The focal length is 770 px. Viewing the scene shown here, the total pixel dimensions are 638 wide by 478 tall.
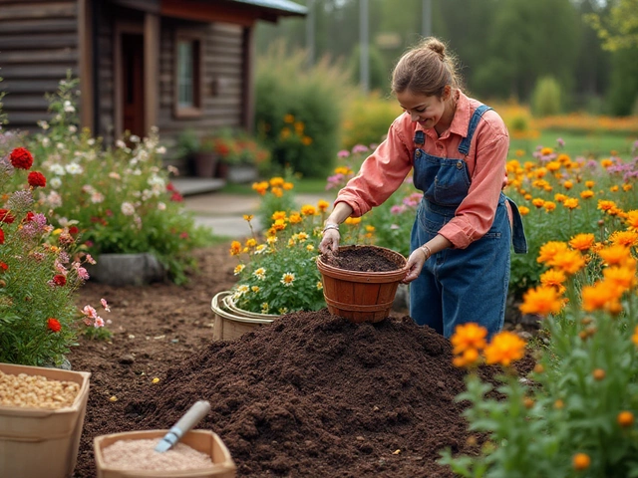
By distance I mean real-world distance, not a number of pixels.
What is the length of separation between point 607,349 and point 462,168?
1606mm

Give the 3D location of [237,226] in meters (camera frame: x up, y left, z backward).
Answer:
(0.15, 0.95, -9.02)

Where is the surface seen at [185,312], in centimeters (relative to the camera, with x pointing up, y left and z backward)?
(-51, 92, -533)

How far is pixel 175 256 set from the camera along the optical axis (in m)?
6.33

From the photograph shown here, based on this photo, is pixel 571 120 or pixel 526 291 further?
pixel 571 120

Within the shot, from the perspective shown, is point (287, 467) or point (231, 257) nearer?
point (287, 467)

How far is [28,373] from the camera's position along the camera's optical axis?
2941 millimetres

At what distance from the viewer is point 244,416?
2.86 meters

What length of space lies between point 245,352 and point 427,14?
96.5 feet

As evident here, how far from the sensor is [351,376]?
3.15m

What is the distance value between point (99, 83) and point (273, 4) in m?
3.88

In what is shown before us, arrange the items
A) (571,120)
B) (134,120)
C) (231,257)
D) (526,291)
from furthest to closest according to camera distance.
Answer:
(571,120) > (134,120) > (231,257) > (526,291)

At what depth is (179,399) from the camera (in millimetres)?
3143

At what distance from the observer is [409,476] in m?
2.69

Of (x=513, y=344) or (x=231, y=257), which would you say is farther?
(x=231, y=257)

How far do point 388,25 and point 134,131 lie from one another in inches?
1797

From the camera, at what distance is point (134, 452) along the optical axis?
2.40m

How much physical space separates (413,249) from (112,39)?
8061mm

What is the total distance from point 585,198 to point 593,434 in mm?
2748

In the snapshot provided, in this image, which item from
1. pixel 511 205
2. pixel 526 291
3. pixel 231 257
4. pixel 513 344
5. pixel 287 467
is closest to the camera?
pixel 513 344

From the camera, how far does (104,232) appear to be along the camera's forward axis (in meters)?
5.74

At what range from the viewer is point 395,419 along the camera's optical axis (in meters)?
3.02

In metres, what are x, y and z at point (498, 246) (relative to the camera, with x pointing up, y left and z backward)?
(-0.03, -0.84, -3.59)
